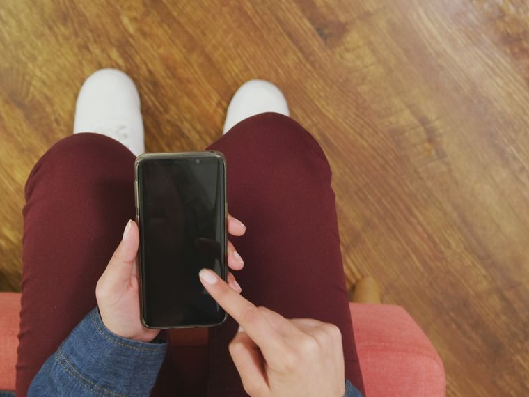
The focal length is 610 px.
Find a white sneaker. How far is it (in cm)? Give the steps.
Location: (111, 109)
Edges: (89, 76), (140, 153)
Apparent span = sqrt((140 - 89)**2 + (153 - 76)**2) = 92 px
Actual span ~ 12.7 cm
Depth = focal length * actual span / apparent span = 610 * 12.7 / 92 = 84.2 cm
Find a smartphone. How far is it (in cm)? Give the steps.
Location: (180, 237)
Edges: (177, 327), (183, 152)
Apparent span = sqrt((183 - 177)**2 + (327 - 152)**2) = 175 px
Actual span ~ 15.8 cm
Depth = focal length * actual span / apparent span = 610 * 15.8 / 175 = 55.1 cm
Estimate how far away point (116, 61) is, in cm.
87.6
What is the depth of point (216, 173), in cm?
53.4
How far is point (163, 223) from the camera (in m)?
0.545
